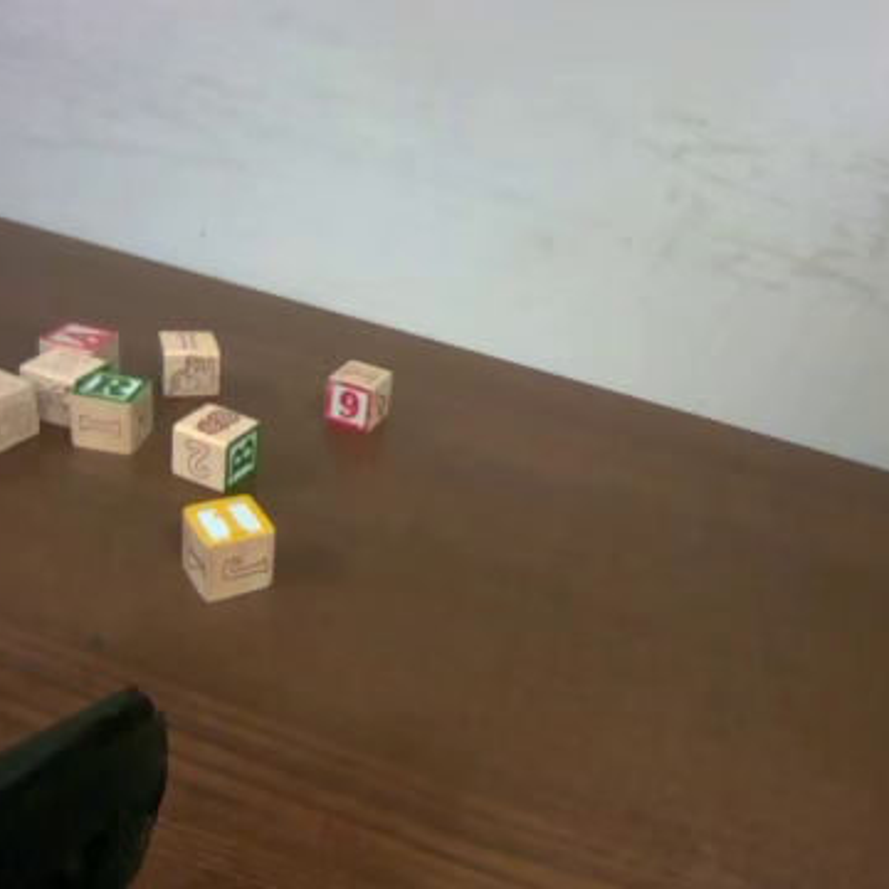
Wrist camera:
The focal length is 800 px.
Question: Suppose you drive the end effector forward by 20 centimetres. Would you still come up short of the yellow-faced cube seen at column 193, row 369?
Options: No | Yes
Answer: Yes

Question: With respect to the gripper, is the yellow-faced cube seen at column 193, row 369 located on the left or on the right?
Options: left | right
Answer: left

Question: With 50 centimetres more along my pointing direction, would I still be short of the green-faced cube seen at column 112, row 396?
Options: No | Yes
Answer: No

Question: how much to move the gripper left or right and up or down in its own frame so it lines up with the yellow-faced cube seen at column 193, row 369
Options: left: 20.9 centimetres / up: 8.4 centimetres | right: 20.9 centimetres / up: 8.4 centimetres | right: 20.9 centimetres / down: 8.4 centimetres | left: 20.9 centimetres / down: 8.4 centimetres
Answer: left: 20.9 centimetres / down: 8.4 centimetres

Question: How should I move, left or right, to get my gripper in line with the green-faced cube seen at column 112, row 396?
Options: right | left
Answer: left

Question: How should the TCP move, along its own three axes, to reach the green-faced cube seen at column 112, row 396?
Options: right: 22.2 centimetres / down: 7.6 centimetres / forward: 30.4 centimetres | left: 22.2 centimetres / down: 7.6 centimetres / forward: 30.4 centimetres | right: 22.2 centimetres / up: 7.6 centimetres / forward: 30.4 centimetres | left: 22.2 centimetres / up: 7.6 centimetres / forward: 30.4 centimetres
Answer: left: 22.2 centimetres / down: 7.6 centimetres / forward: 30.4 centimetres

